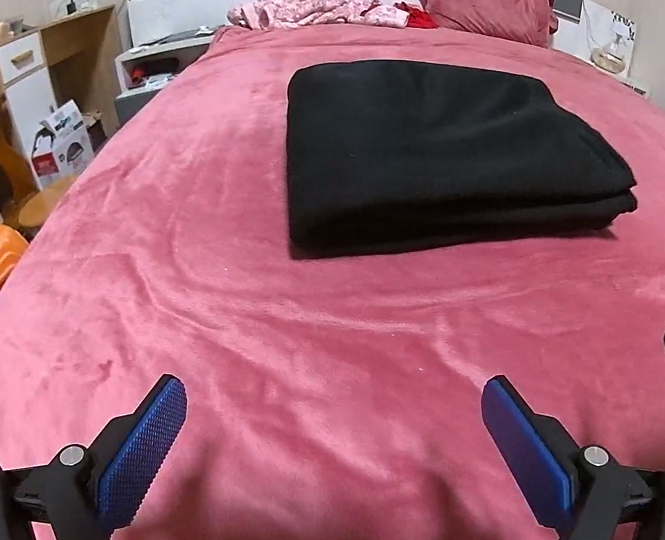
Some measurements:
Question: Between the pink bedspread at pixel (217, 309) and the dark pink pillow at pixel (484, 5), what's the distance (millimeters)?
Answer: 1795

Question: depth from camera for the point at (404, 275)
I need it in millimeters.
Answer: 229

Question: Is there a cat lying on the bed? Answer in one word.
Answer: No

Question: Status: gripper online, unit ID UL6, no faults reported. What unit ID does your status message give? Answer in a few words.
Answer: Unit ID UL6

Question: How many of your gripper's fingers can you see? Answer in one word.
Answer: Two

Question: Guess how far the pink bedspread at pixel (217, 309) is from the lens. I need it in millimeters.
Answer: 212

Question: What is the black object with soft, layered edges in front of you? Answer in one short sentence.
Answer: It is a folded piece of black fabric.

